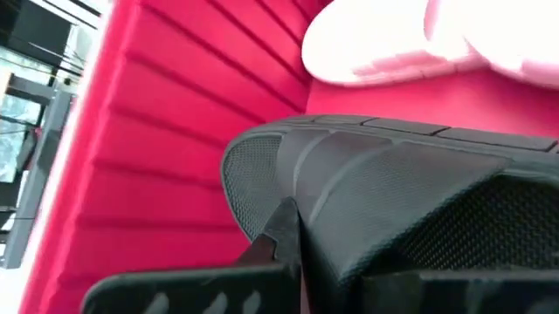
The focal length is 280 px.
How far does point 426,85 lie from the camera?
23.7 centimetres

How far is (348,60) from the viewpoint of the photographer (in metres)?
0.245

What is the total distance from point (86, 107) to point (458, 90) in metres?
0.258

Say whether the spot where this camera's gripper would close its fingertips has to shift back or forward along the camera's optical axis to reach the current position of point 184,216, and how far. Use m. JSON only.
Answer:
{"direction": "forward", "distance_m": 0.091}

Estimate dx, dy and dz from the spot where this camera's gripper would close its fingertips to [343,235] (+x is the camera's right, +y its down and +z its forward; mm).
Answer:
(6, 0, -38)

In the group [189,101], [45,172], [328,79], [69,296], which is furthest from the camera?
[45,172]

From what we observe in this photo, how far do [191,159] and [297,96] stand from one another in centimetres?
13.0

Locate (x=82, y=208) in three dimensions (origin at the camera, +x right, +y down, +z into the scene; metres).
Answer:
(-0.109, 0.027, 0.153)

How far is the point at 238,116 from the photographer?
229 mm

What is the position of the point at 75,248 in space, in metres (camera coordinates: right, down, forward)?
(-0.112, 0.048, 0.152)

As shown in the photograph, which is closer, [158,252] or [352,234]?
[352,234]

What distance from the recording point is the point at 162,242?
0.620 ft

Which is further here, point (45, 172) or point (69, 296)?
point (45, 172)

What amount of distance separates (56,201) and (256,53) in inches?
6.81

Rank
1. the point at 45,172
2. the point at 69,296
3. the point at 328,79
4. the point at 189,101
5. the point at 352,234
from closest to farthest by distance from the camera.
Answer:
1. the point at 352,234
2. the point at 69,296
3. the point at 189,101
4. the point at 328,79
5. the point at 45,172

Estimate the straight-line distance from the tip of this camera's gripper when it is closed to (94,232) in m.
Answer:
0.127

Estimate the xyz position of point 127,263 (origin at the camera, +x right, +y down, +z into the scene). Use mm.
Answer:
(-95, 64, 173)

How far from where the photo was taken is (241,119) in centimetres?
23.2

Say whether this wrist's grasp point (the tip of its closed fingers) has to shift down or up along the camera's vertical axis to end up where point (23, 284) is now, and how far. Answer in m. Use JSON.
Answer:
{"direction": "down", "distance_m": 0.045}

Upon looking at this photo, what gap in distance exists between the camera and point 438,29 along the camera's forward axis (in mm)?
205

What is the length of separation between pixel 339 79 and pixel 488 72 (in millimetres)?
115

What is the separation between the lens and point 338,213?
7.8 centimetres

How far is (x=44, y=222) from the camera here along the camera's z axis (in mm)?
147

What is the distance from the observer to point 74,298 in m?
0.153

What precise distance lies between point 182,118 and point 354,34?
0.534 feet

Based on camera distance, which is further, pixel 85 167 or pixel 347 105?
pixel 347 105
